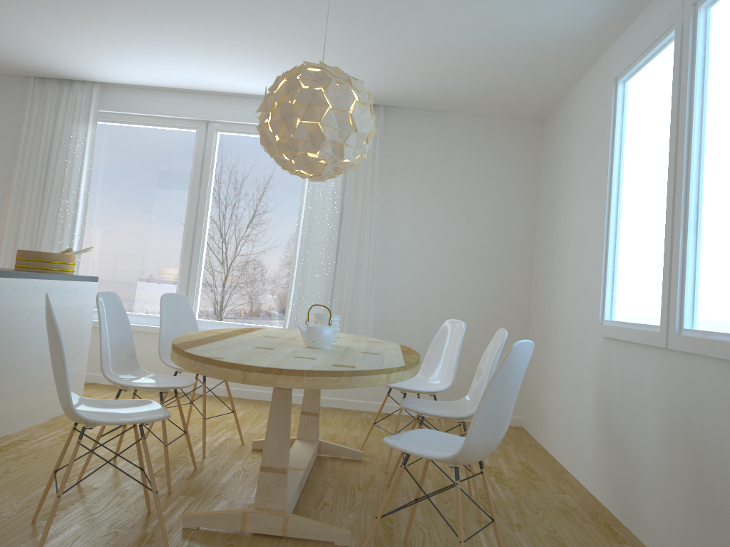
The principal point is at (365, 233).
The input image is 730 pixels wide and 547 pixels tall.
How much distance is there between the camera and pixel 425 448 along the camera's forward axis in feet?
7.87

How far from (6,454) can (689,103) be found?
3754 mm

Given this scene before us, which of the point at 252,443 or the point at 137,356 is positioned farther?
the point at 137,356

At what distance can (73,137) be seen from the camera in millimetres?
5738

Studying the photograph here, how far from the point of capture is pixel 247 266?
5745 mm

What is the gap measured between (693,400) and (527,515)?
1062mm

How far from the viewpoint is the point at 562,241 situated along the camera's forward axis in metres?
4.71

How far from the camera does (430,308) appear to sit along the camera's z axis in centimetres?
556

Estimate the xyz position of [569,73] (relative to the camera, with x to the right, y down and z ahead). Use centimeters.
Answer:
(146, -114, 448)

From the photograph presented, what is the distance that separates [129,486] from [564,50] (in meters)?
3.58

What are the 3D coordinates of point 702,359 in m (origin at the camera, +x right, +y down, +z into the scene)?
(1.34, 0.50, 2.50)

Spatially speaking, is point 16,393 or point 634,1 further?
point 16,393

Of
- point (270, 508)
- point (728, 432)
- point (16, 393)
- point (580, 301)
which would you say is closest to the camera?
point (728, 432)

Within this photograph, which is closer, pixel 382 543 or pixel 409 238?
pixel 382 543

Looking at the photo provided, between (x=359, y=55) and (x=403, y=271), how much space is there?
6.49ft

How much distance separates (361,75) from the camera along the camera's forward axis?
4.93m

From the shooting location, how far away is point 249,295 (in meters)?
5.72

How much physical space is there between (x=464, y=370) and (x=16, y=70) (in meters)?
4.80

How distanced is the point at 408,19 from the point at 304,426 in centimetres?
256

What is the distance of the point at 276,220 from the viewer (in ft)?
18.9

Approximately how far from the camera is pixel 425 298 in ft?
18.3

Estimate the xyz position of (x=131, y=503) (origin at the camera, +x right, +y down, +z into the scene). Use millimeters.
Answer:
(-1027, 1186, 2775)

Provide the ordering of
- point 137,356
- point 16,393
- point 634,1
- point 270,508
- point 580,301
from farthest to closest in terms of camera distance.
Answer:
1. point 137,356
2. point 580,301
3. point 16,393
4. point 634,1
5. point 270,508
